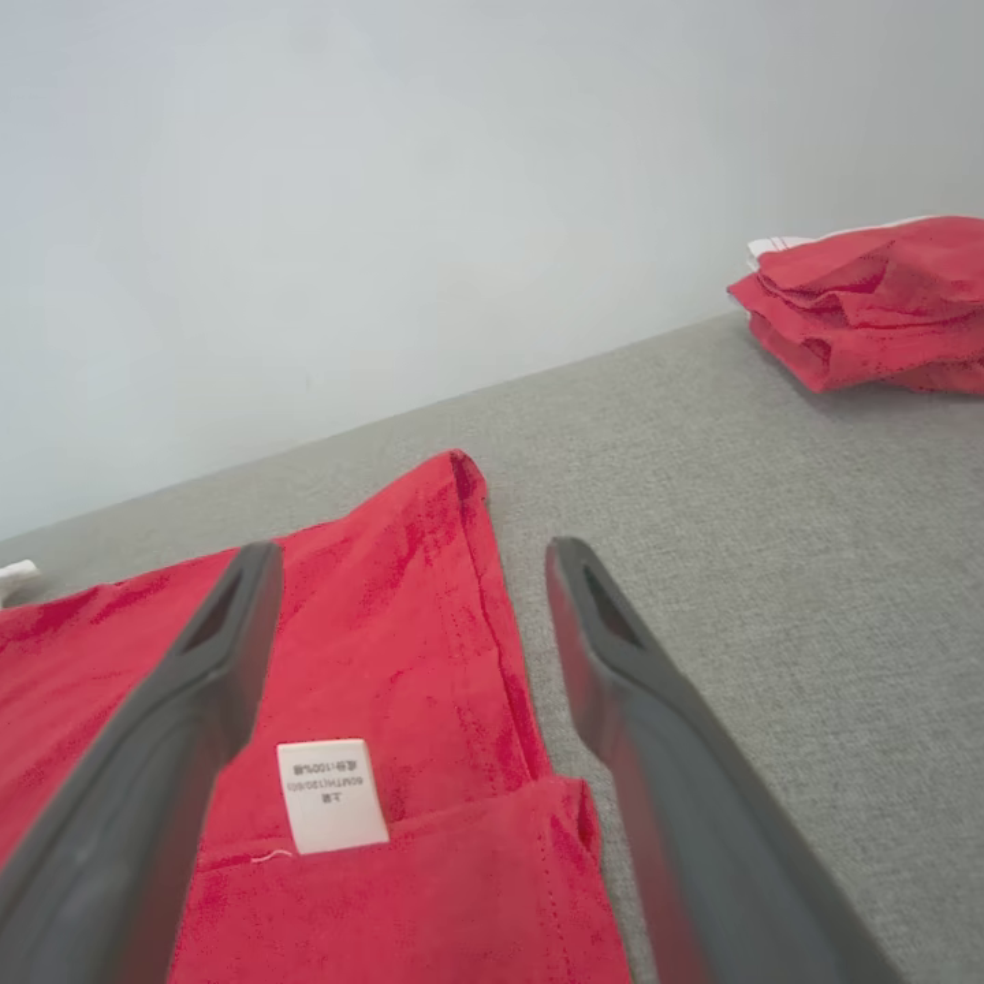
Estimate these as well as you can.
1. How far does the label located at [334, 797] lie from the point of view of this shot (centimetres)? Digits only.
18
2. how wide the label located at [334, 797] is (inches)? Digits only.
1
